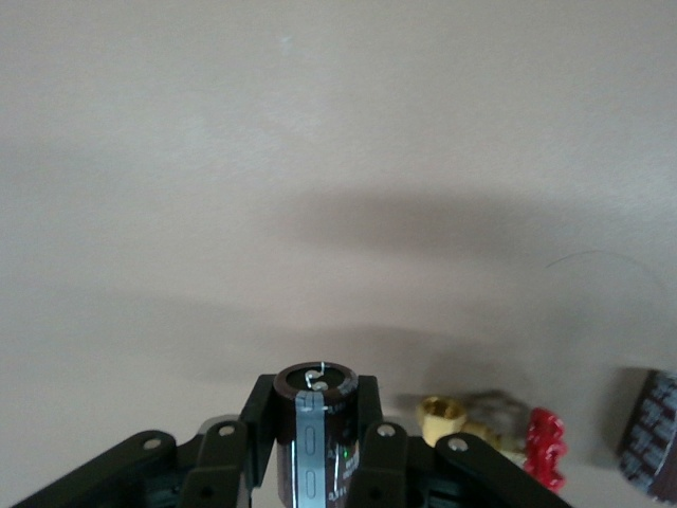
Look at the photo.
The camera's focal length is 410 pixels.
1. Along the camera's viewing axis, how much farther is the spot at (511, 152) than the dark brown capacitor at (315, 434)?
~8.2 cm
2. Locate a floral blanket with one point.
No floral blanket in view, so I can't say.
